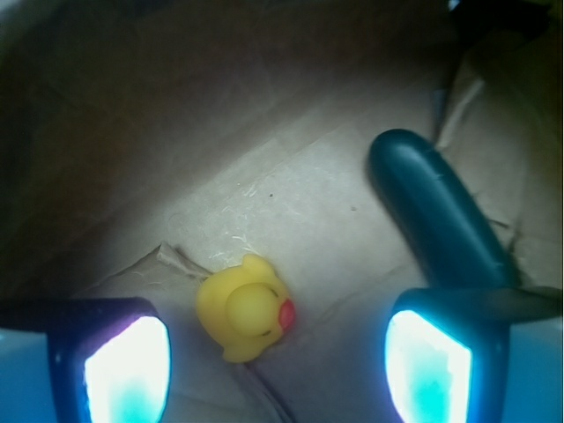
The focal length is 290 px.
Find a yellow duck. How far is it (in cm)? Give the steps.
Pixel: (247, 307)
Opposite edges: (222, 270), (269, 346)
Apparent size = √((269 − 222)² + (346 − 270)²) = 89 px
Physical size ≈ 3.3 cm
Distance = focal length × physical size / apparent size = 290 × 3.3 / 89 = 10.8 cm
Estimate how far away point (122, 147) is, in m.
0.10
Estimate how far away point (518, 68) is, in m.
0.11
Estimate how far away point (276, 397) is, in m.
0.11
